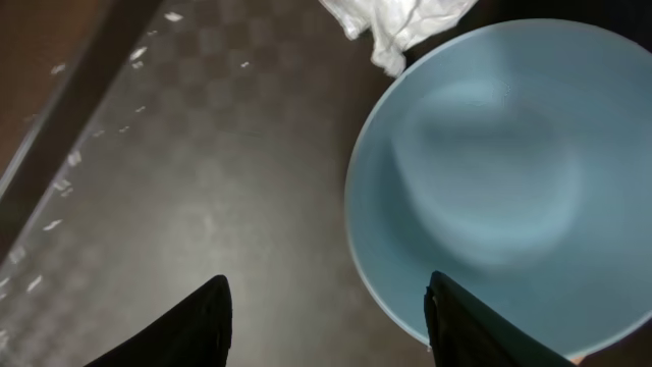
Question: What direction, left or right, puts the gripper in line with the white tissue at <403, 20>? Answer in a sentence.
Answer: That's right.

Question: Project the fingertip-to-white tissue at <403, 20> vector onto the approach axis: how long is it? Answer in a sentence.
Answer: It's 8.7 cm.

Question: vertical offset, wrist-cam image, gripper line to the white tissue at <403, 20>
Tell me briefly.
Answer: Estimate: 7.5 cm up.

